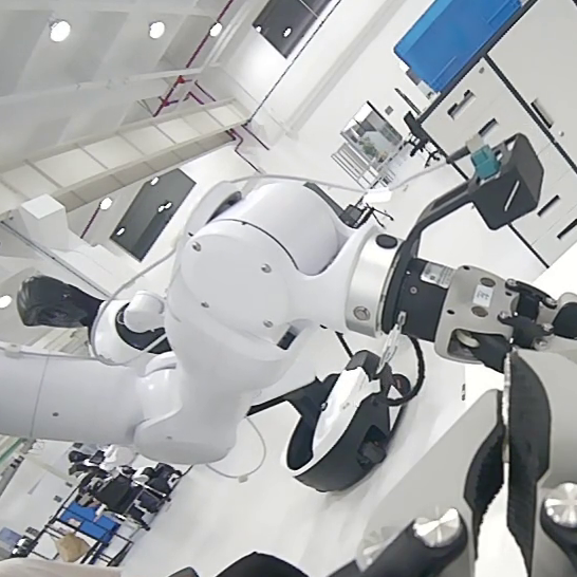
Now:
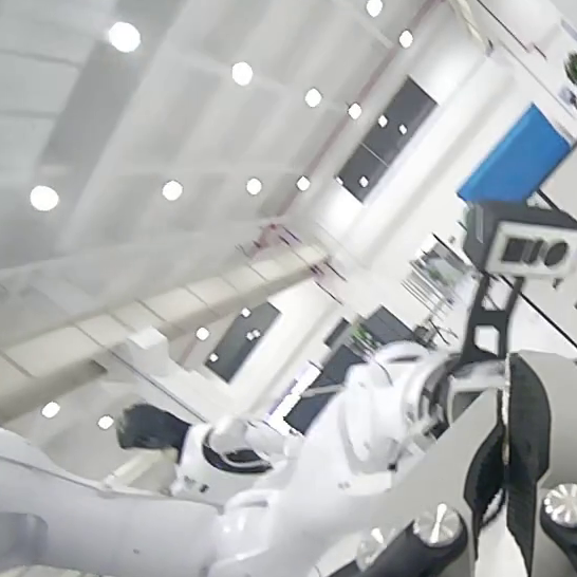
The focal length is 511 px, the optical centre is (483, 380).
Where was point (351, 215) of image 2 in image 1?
[273, 71]
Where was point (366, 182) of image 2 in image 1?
[290, 32]
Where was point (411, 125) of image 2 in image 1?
out of view
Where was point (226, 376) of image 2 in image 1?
[136, 253]
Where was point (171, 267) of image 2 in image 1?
[66, 125]
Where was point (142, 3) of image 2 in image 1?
out of view
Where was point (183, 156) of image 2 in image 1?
out of view
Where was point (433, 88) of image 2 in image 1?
out of view
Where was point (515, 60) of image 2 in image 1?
out of view
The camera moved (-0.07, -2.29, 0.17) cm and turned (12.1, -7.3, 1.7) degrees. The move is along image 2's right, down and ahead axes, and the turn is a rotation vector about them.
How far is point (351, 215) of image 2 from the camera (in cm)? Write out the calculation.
Match in image 1: (273, 71)
Lens distortion: too large to triangulate
Depth ≈ 608.0 cm
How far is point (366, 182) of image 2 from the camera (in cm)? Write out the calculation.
Match in image 1: (290, 32)
Lens distortion: too large to triangulate
Depth ≈ 602.8 cm
